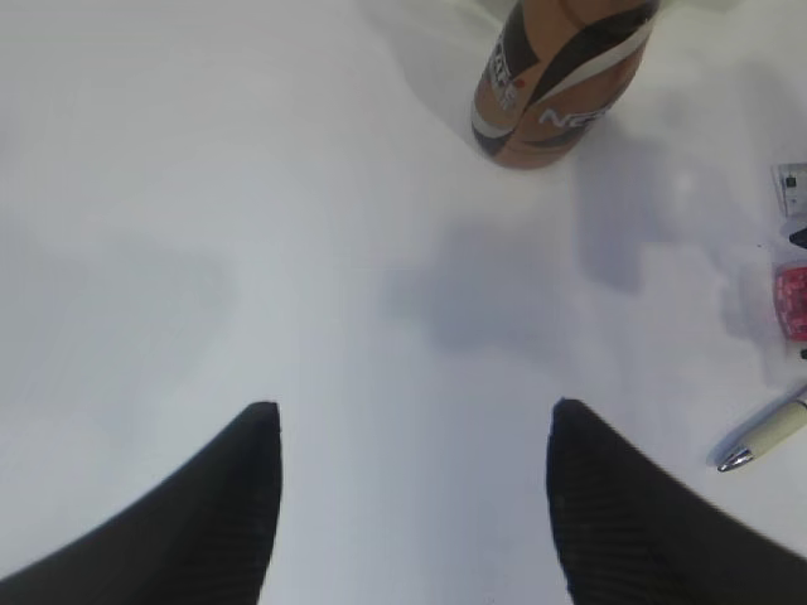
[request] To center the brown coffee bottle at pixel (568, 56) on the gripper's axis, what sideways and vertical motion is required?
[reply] right 0.058 m and up 0.068 m
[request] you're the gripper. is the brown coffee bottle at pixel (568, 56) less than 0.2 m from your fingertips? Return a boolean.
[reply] true
